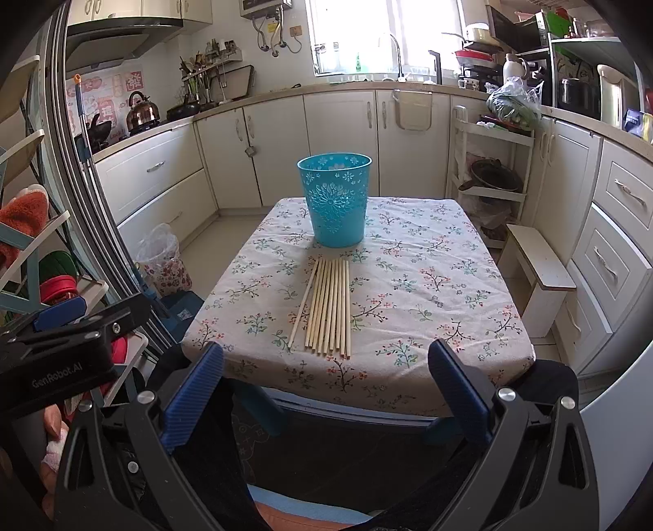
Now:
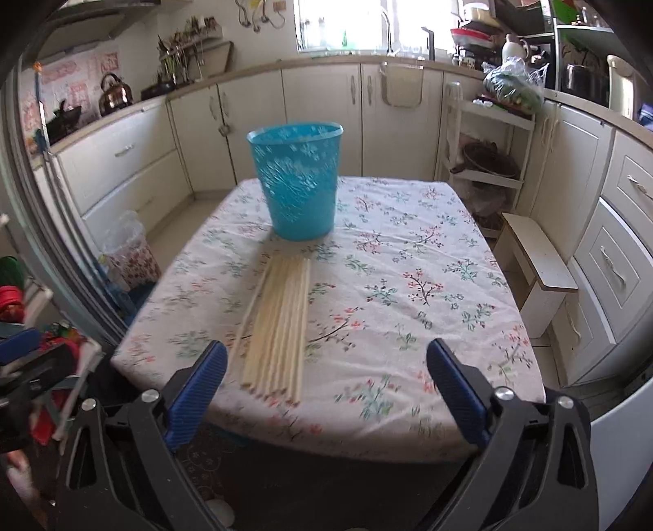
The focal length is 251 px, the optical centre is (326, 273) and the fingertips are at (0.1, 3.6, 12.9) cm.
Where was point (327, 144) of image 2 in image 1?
[361, 172]
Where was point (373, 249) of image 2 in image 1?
[396, 253]
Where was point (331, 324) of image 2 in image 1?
[369, 305]
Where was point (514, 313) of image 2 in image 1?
[506, 296]
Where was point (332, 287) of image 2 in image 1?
[366, 280]
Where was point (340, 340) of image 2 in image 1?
[376, 315]
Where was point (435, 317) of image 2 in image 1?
[445, 299]
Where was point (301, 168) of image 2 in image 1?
[342, 190]
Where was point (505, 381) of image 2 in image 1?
[500, 342]
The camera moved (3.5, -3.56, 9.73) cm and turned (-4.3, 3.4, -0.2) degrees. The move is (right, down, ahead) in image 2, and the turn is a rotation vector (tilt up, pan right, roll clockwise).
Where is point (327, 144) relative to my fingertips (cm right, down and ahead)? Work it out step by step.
Match in image 1: (361, 172)
Lens distortion: too large to triangulate
Depth by eye ≈ 28.4 cm
Right of the camera ≈ 0.2 cm
Down from the camera ≈ -16.1 cm
From the fingertips = (right, down, depth) - fingertips = (0.2, -16.1, 28.4) - (0.1, 3.6, 12.9) = (0.1, -19.7, 15.5) cm
Between the fingers? no
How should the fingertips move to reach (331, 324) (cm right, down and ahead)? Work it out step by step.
Match in image 1: (369, 305)
Lens distortion: small
With the camera's turn undone = (369, 305) rotated by (4.3, -3.4, 0.2) degrees = (353, 286)
Disparity in y = 286 - 324 = -38 px
Pixels from centre = 286 - 273 = 13 px
Depth = (focal length · move down - pixels from centre · move ahead) / disparity = (251 · (-3.56) - 13 · 9.73) / (-38) = (-893.56 - 126.49) / (-38) = -1020.05 / (-38) = 26.8 cm
Right of the camera ≈ 0.6 cm
Down from the camera ≈ 5.6 cm
From the fingertips = (right, down, depth) - fingertips = (0.6, 5.6, 26.8) - (0.1, 3.6, 12.9) = (0.5, 2.0, 13.9) cm
Between the fingers? no
